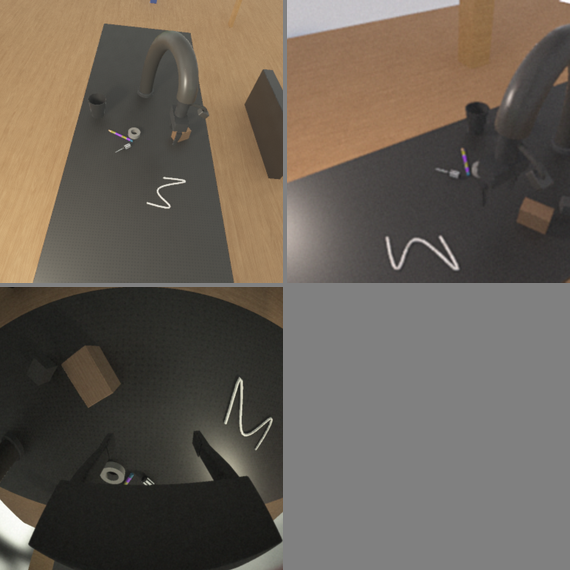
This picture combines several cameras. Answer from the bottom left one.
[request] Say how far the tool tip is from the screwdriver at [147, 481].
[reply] 7.8 inches
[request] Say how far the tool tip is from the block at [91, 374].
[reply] 4.4 inches
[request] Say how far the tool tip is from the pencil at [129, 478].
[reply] 8.3 inches
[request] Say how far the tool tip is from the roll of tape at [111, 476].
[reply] 8.7 inches
